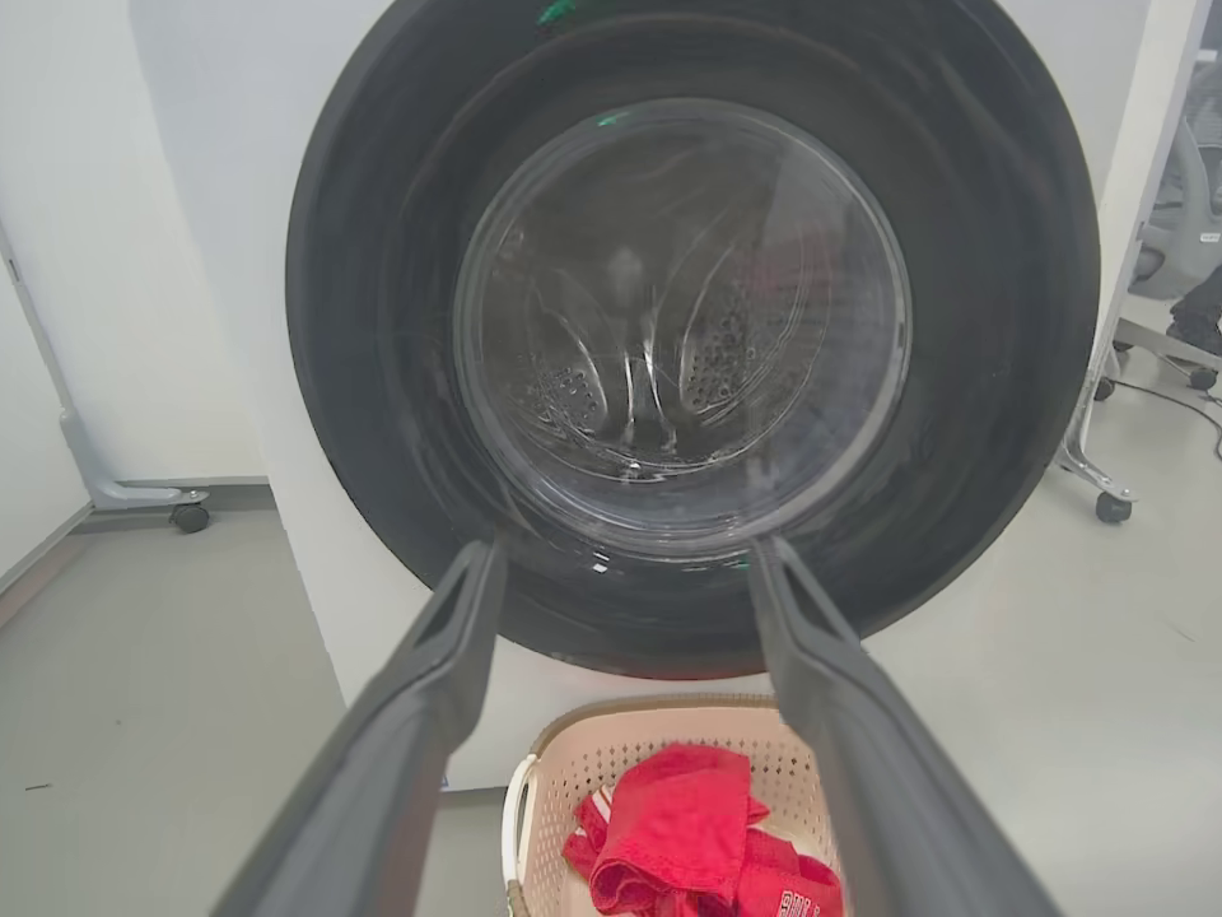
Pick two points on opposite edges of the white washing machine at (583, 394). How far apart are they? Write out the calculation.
Real size ≈ 51.5 cm
Opposite edges: (248, 394), (1072, 394)
Size in the image = 1072 - 248 = 824 px
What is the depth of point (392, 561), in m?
0.48
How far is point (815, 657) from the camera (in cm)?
8.0
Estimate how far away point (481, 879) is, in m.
0.55
